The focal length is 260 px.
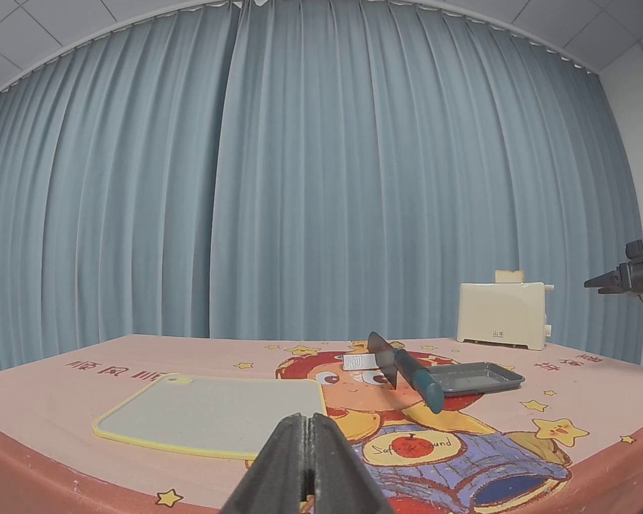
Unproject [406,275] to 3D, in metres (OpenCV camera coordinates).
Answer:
(0.406, 0.083, 1.246)

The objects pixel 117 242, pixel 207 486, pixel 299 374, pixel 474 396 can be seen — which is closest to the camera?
pixel 207 486

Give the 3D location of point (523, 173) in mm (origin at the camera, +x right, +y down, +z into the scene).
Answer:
(1200, -516, 1353)

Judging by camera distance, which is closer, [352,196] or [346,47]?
[352,196]

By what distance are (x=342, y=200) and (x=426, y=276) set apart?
528 mm

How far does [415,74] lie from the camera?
54.09 inches

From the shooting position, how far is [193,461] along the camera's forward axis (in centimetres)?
17.1

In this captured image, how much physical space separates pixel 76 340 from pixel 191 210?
1.033 metres

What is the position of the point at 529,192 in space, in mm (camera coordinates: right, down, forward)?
(1233, -407, 1343)

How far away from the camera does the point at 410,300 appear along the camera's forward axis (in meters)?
1.235

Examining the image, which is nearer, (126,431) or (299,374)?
(126,431)

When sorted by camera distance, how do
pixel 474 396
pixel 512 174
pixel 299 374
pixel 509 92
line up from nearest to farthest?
1. pixel 474 396
2. pixel 299 374
3. pixel 512 174
4. pixel 509 92

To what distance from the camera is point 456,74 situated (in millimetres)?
1400

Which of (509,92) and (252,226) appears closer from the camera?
(252,226)

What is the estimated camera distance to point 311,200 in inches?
48.67

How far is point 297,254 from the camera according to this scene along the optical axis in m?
1.199

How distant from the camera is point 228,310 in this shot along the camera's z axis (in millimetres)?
1151

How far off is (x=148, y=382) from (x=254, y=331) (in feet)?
2.748

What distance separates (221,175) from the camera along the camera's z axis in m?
1.186

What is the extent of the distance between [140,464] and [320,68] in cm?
171.1

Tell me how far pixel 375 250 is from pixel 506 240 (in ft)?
2.565

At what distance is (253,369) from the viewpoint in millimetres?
436

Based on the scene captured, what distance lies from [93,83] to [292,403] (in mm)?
2276
